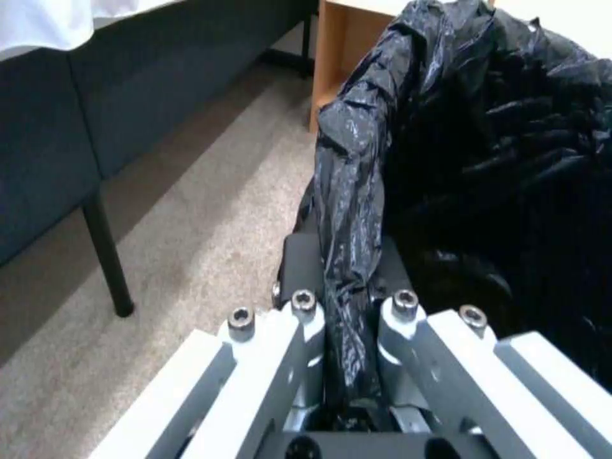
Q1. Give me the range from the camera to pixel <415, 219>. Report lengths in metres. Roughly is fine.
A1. 0.20 metres

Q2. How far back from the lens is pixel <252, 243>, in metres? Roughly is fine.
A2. 0.63 metres

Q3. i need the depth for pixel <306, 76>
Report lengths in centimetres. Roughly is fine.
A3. 121 centimetres

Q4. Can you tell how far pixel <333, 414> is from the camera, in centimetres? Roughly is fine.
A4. 9 centimetres

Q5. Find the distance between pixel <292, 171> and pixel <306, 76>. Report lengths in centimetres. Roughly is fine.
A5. 53 centimetres

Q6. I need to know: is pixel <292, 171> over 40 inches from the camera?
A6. no

